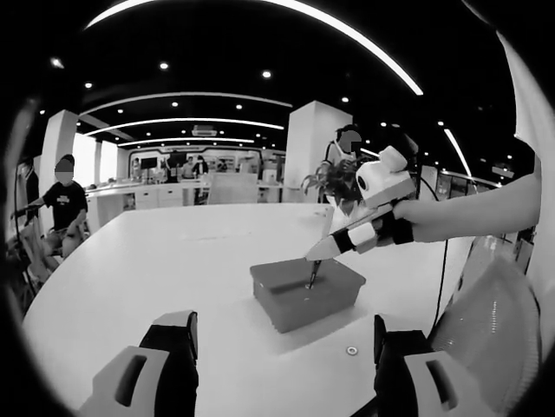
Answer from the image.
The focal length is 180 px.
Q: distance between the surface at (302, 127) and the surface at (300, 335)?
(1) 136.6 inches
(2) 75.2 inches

1

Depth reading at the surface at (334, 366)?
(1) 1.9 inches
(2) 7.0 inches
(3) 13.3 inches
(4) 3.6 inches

2

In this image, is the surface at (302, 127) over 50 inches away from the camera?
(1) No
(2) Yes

2

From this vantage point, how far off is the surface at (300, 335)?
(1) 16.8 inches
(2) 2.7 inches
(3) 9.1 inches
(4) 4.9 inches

3

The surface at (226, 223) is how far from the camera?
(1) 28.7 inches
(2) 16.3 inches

1

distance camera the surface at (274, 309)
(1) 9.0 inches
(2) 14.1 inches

1

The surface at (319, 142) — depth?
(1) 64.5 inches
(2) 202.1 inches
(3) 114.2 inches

3

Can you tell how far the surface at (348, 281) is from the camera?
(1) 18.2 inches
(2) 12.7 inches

2

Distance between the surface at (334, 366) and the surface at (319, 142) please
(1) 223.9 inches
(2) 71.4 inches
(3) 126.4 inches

3

